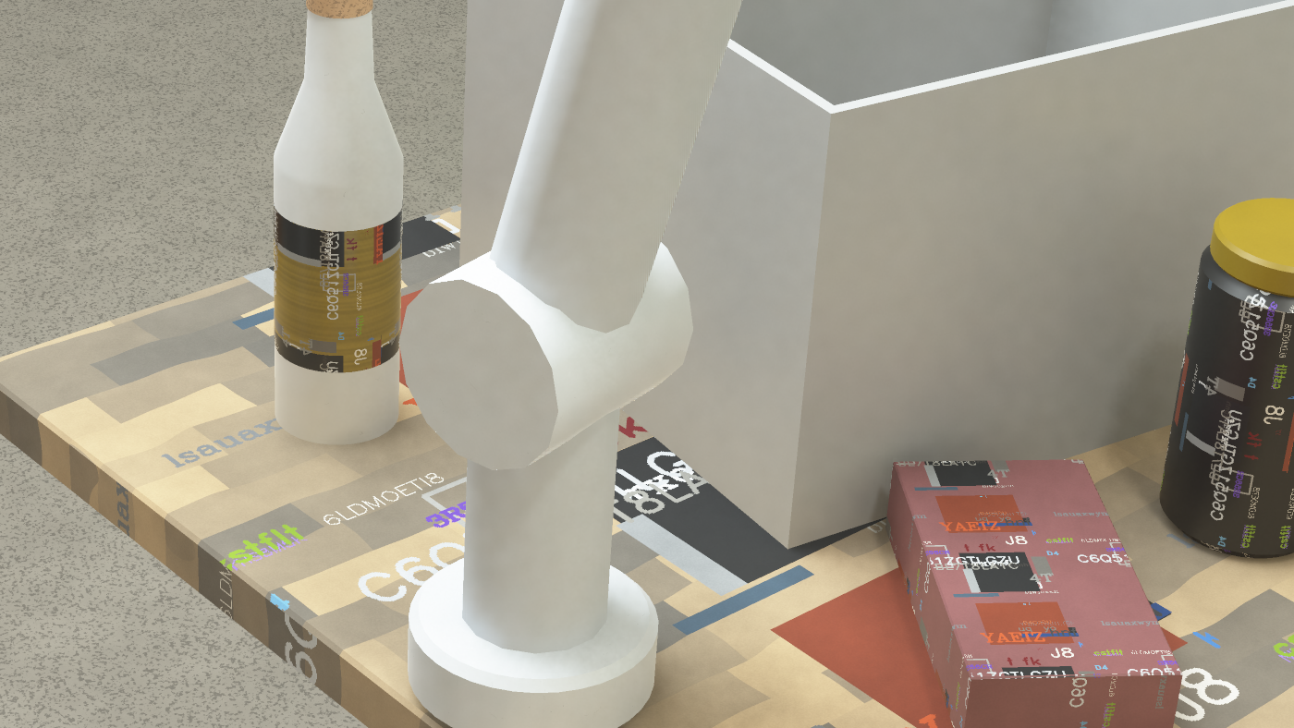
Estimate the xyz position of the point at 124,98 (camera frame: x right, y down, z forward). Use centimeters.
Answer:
(-61.1, -31.1, 338.7)

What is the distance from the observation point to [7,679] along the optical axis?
240.1cm

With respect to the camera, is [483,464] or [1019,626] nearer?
[483,464]

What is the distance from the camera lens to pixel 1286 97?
138.2 cm

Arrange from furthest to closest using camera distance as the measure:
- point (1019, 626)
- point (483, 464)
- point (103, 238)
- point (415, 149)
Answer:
point (415, 149) > point (103, 238) > point (1019, 626) > point (483, 464)

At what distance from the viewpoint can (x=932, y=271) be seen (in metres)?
1.299

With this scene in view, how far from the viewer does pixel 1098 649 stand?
1209 mm

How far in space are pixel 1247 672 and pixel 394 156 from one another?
44.8 cm

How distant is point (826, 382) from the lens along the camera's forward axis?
1293 mm

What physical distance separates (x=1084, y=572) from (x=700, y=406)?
0.685 feet

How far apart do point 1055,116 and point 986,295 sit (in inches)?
3.49

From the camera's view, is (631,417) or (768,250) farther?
(631,417)

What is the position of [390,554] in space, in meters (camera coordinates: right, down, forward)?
(-0.116, 0.086, 1.306)

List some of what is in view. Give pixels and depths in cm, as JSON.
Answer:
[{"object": "box", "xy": [1028, 597], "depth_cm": 123.9}]

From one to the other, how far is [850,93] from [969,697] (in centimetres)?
53.0

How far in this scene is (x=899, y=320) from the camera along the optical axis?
4.270ft

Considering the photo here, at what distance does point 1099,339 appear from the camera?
138.6 centimetres

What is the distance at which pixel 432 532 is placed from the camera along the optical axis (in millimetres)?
1324
